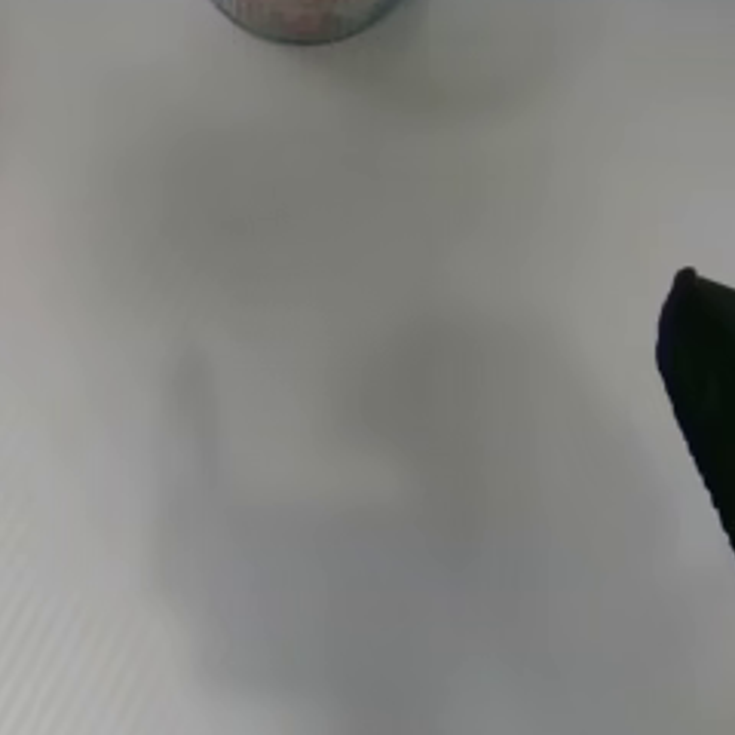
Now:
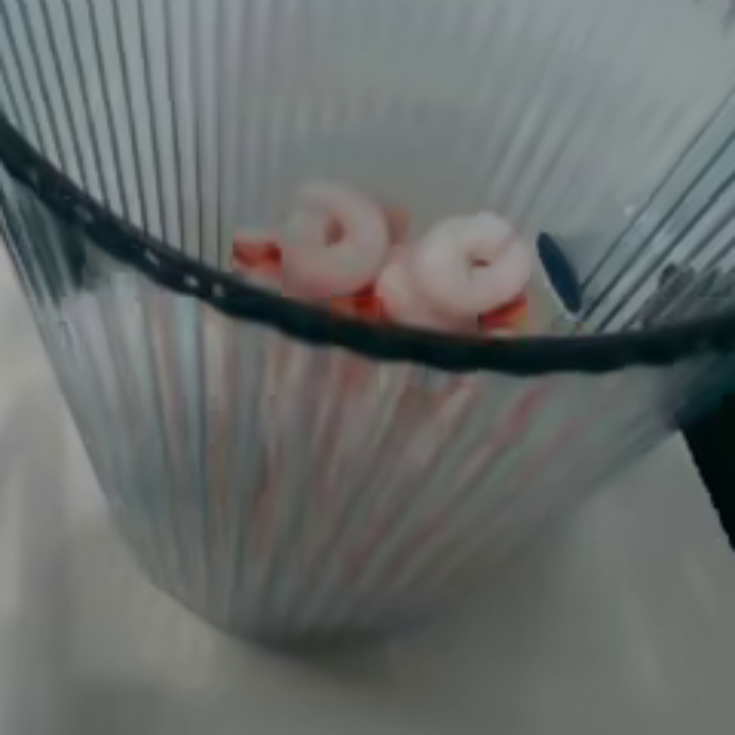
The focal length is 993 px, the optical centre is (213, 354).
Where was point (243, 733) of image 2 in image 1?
[270, 81]
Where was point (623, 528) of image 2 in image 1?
out of view
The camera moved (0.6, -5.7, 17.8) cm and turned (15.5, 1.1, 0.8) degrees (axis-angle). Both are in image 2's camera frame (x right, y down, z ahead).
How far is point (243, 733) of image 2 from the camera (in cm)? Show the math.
Match in image 1: (270, 81)
Lens distortion: small
With the camera's turn undone = (270, 81) rotated by (-15.5, -1.1, -0.8) degrees = (247, 356)
Parallax in y = 356 - 733 = -377 px
Pixels from centre = 356 - 354 = 2 px
Depth = (focal length * move down - pixels from centre * move ahead) / parallax = (993 * (-5.7) - 2 * 17.8) / (-377) = (-5660.1 - 35.6) / (-377) = -5695.7 / (-377) = 15.1 cm
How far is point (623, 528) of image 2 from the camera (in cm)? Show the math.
Match in image 1: out of view, so can't triangulate
Depth by eye ≈ 16.5 cm
